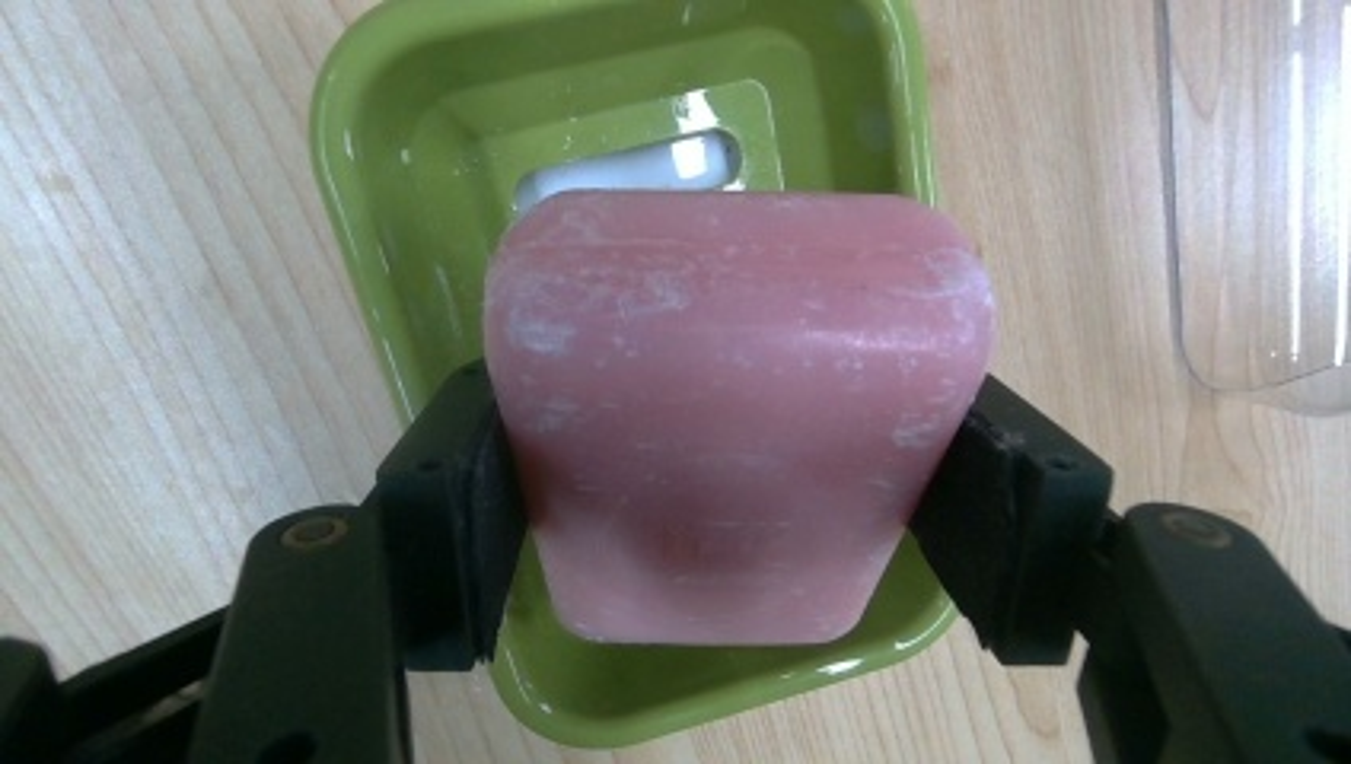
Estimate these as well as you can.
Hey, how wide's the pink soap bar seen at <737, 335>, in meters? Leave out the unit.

0.047

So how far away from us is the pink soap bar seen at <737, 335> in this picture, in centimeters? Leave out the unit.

6.5

